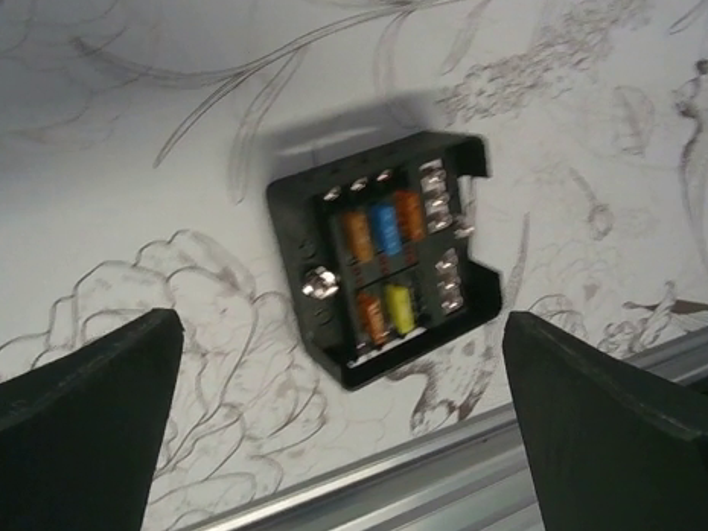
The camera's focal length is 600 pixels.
Q1. I'd like to know how much farther the spot at [701, 289] is than the fuse box at [382, 259] from where the camera is. Tell me briefly.
A1. Around 0.179 meters deeper.

Q2. Guess how far the spot at [186, 146] is from the lens. Answer in a sentence.
A2. It's roughly 0.216 meters from the lens.

Q3. For this image, determine the depth of the spot at [151, 166]. Answer in a sentence.
A3. The camera is 0.211 meters from the spot at [151, 166].

Q4. The spot at [247, 224] is how far from the camera? Answer in a sentence.
A4. It's 0.235 meters away.

Q5. Report the depth value at the spot at [599, 216]. Tell me briefly.
A5. Roughly 0.343 meters.

Q6. What's the range from the camera to the spot at [685, 12]? Tell me briefly.
A6. Approximately 0.336 meters.

Q7. Would you say the spot at [608, 434] sits under 0.17 meters away from the camera?
A7. Yes.

